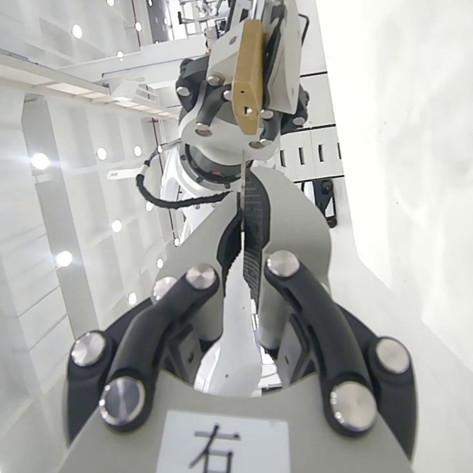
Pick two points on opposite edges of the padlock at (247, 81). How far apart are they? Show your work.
True size ≈ 6.7 cm
Edges: (247, 134), (248, 19)
Apparent size = √((248 − 247)² + (134 − 19)²) = 115 px
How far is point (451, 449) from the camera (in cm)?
146.5
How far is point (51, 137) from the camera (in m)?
4.697
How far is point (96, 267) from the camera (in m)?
5.380
